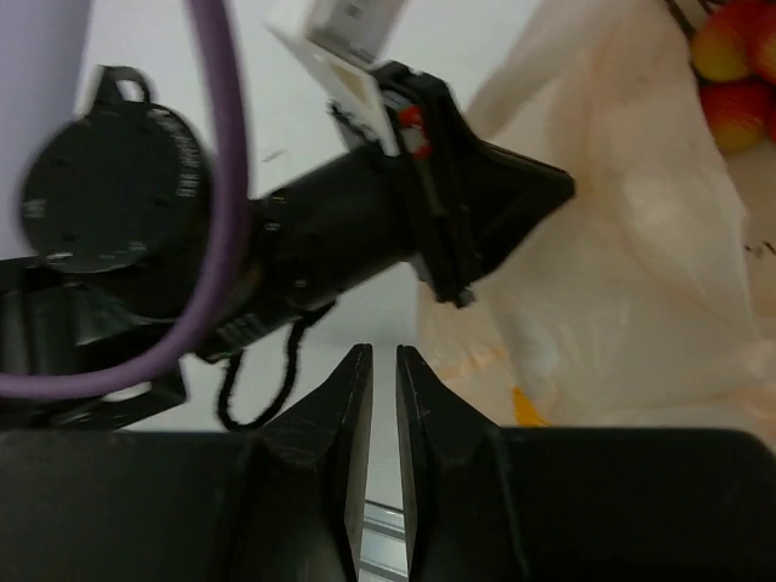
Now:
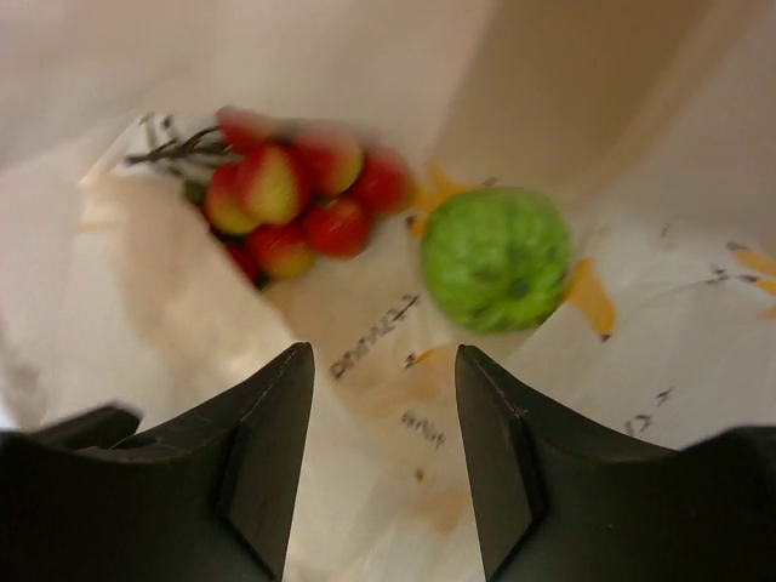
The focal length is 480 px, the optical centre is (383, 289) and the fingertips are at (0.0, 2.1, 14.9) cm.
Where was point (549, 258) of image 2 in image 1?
out of view
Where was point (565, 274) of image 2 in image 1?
out of view
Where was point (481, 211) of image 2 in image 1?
out of view
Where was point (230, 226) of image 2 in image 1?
[707, 68]
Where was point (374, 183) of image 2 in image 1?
out of view
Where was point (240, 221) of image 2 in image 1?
[725, 66]
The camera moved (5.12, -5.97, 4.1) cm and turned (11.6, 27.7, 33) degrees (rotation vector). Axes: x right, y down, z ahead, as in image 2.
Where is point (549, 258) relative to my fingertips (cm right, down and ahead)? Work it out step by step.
In image 1: out of view, so can't triangulate
Depth ≈ 21.6 cm
Right of the camera = (x − centre x) × depth ÷ focal length = (549 − 383) × 21.6 ÷ 480 = 7.5 cm
Down from the camera = (y − centre y) × depth ÷ focal length = (258 − 289) × 21.6 ÷ 480 = -1.4 cm
Offset = (right, down, depth) − fingertips = (7.5, -1.4, 21.6) − (0.0, 2.1, 14.9) = (7.5, -3.5, 6.7) cm
Between the fingers? no
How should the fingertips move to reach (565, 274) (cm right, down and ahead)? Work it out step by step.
In image 1: out of view, so can't triangulate
Depth ≈ 22.5 cm
Right of the camera = (x − centre x) × depth ÷ focal length = (565 − 383) × 22.5 ÷ 480 = 8.5 cm
Down from the camera = (y − centre y) × depth ÷ focal length = (274 − 289) × 22.5 ÷ 480 = -0.7 cm
Offset = (right, down, depth) − fingertips = (8.5, -0.7, 22.5) − (0.0, 2.1, 14.9) = (8.5, -2.8, 7.6) cm
Between the fingers? no
